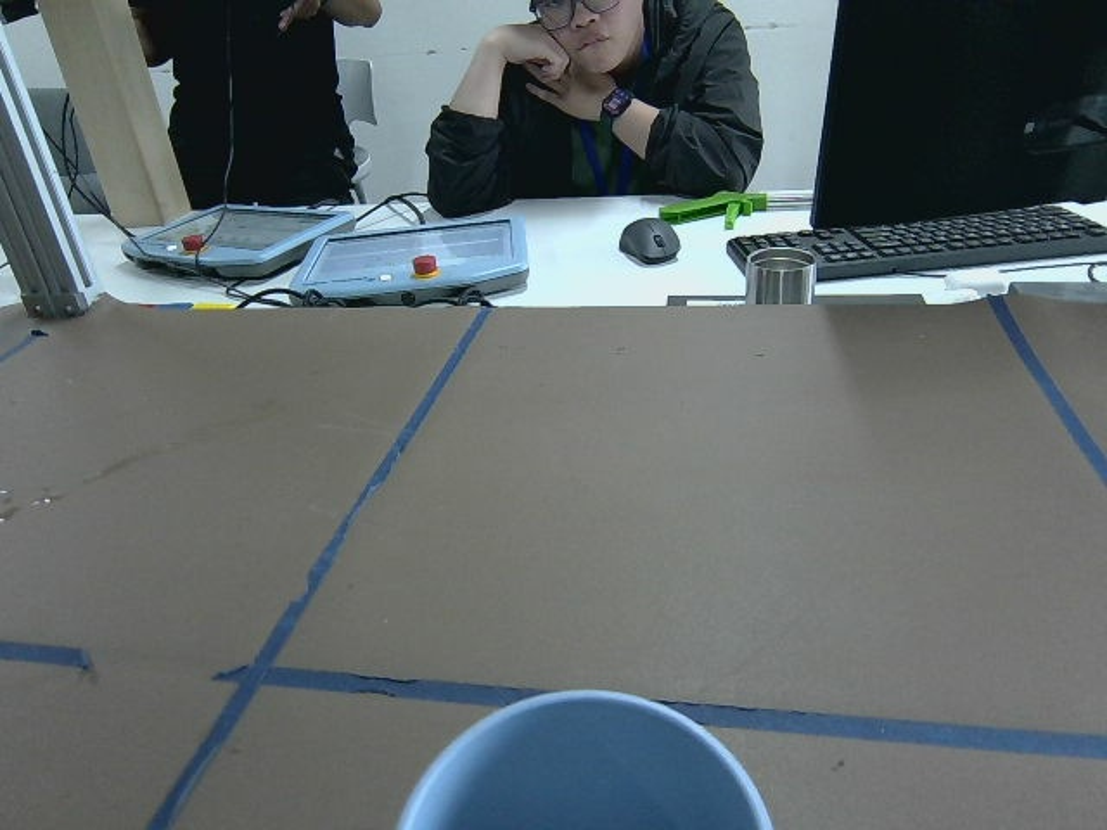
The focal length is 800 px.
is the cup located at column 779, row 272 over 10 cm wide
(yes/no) No
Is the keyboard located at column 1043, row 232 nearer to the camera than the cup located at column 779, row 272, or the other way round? Of the cup located at column 779, row 272 and the keyboard located at column 1043, row 232, the shallower in depth is the cup.
